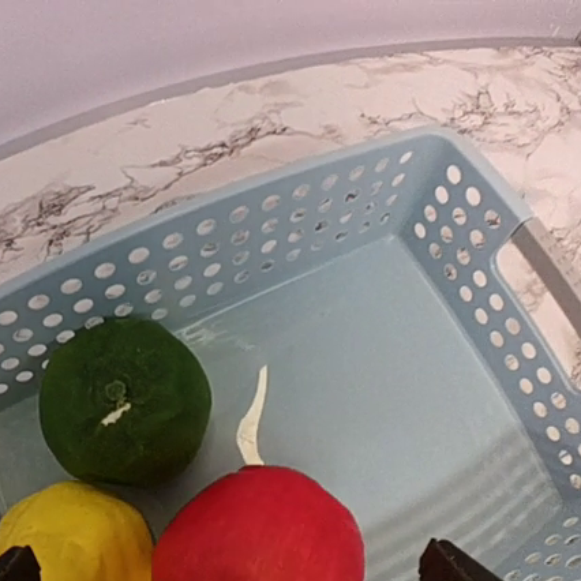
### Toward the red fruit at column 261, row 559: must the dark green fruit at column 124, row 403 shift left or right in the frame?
right

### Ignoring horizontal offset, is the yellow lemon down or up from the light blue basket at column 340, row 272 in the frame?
down

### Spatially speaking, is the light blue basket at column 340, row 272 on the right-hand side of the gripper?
yes

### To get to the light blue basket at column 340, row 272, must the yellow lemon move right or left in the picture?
right

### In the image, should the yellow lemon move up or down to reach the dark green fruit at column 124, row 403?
up

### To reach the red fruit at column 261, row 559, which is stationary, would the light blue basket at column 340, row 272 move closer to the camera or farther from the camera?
closer

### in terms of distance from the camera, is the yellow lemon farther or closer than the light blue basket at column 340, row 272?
closer

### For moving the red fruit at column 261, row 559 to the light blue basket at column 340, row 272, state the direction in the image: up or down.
up

